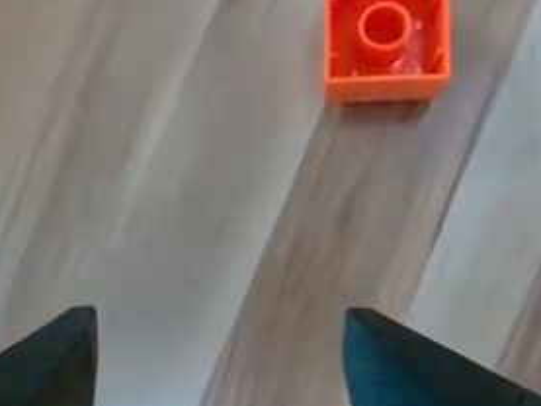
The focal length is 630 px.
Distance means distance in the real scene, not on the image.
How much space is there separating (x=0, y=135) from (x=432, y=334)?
0.493ft

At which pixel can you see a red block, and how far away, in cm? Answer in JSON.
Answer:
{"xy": [385, 32], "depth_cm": 18.3}

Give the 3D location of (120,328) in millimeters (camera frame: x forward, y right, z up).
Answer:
(193, -47, -40)

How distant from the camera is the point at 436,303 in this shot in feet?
0.614

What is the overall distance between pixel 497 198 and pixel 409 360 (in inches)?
4.49

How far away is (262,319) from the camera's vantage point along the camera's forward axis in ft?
0.624

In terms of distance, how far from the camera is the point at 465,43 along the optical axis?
0.196m

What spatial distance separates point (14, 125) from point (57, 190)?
0.028 meters

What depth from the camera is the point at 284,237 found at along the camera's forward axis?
7.60 inches

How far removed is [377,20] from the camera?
18.1 centimetres

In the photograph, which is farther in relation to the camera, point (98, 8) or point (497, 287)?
point (98, 8)

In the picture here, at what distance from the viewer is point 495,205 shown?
0.623 feet

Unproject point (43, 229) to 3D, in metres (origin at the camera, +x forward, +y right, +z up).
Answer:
(0.199, -0.074, -0.009)

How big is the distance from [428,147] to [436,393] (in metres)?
0.122

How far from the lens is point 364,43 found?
0.177 meters

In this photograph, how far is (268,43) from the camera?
0.660 ft
